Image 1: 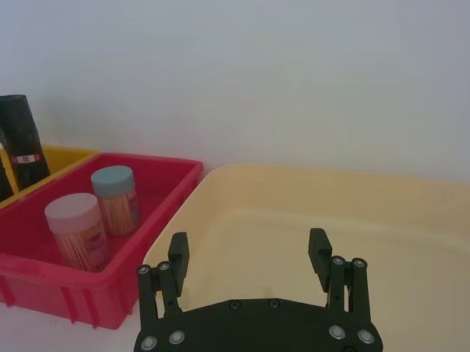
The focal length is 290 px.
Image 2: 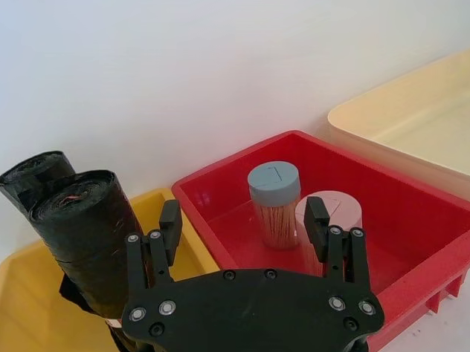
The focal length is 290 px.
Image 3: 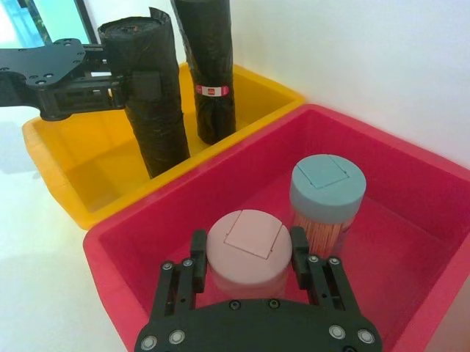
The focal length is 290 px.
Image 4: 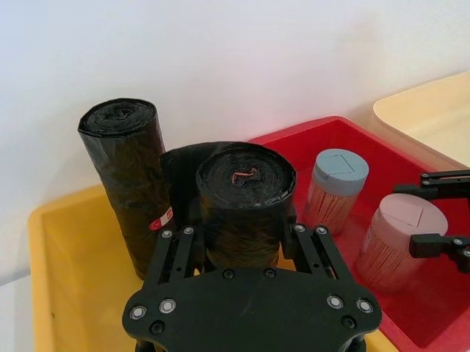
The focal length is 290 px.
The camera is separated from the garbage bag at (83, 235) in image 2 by 15.6 cm.
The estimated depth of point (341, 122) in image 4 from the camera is 38.7 cm.
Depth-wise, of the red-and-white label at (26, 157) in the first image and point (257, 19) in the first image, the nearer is point (257, 19) in the first image.
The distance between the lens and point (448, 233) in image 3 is 22.8 cm.
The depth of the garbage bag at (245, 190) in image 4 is 14.5 cm.
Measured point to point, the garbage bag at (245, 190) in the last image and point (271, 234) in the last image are 2.7 cm apart.
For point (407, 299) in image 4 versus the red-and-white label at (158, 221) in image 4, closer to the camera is the red-and-white label at (158, 221) in image 4.
